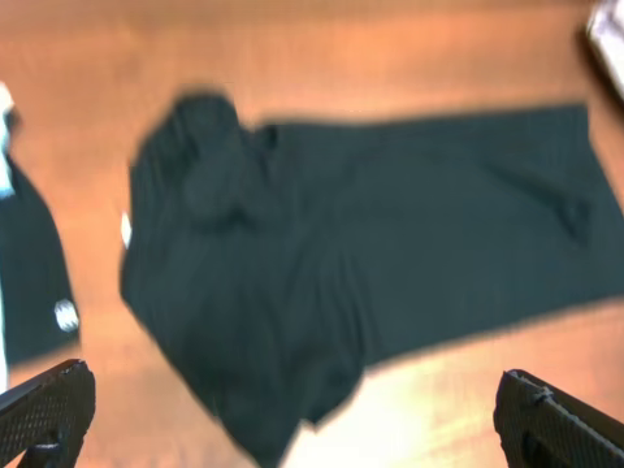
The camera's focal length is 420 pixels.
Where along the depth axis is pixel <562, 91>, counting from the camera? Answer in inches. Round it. 23 inches
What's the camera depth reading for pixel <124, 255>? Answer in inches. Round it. 19 inches
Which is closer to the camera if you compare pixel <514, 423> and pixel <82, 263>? Pixel <514, 423>
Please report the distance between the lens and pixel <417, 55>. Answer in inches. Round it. 23 inches
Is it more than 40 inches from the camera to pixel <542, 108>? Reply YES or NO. NO
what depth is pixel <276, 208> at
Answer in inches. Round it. 20 inches
